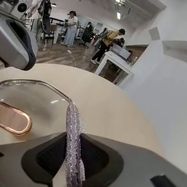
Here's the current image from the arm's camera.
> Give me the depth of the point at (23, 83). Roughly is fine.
170 millimeters
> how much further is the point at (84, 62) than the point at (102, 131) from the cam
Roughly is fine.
2385 millimeters
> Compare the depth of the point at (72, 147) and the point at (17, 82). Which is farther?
the point at (17, 82)
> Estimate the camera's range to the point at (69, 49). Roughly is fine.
2941 millimeters
